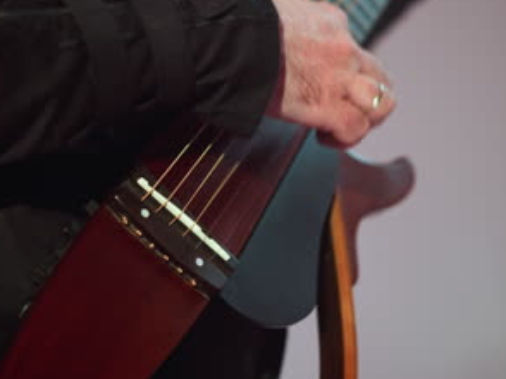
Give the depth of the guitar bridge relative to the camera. It's 66.4 centimeters away.
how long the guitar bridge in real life I make the guitar bridge about 8.7 centimeters.
